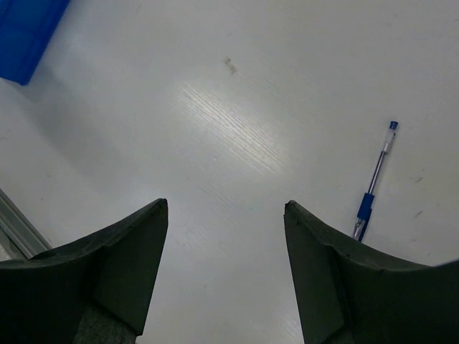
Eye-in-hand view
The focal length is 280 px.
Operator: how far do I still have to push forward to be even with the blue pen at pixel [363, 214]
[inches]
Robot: About 3.3 inches.
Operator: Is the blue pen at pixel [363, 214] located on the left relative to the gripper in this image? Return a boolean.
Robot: False
